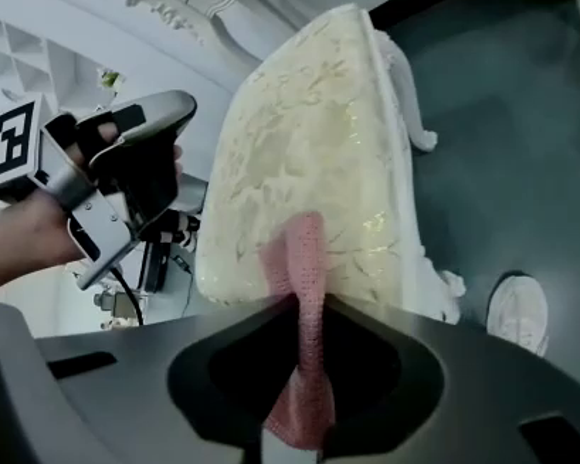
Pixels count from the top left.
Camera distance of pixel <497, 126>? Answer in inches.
12.7 in
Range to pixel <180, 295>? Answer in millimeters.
1631 mm
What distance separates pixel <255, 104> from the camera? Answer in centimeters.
22.5 cm
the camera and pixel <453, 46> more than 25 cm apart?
Yes
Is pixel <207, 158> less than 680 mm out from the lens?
No
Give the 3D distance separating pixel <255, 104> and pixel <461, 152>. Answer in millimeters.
477 mm
